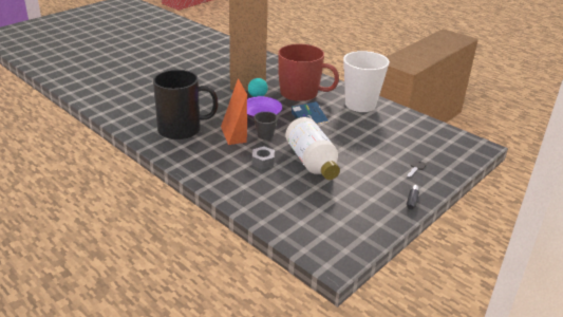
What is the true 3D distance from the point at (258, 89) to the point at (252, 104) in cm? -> ~3.6 cm
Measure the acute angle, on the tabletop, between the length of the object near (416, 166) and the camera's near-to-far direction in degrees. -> ~33°
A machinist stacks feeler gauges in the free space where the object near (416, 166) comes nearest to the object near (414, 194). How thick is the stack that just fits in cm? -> ~3.8 cm
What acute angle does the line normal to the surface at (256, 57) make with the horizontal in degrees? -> ~0°
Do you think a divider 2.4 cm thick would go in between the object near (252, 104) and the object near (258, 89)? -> no
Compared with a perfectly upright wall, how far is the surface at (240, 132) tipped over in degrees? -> ~1°
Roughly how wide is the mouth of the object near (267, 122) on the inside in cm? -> ~4.0 cm
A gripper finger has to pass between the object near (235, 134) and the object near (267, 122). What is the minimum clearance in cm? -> ~1.8 cm
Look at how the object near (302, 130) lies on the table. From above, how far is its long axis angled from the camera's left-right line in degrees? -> ~69°
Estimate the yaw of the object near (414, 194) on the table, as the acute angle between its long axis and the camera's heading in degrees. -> ~18°
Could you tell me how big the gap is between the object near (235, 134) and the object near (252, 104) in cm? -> ~2.1 cm
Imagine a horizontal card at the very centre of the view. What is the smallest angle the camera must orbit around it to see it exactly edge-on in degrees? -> ~34°
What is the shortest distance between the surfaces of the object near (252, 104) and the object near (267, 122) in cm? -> ~2.3 cm
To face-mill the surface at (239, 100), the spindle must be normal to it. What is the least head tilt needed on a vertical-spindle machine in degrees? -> ~72°
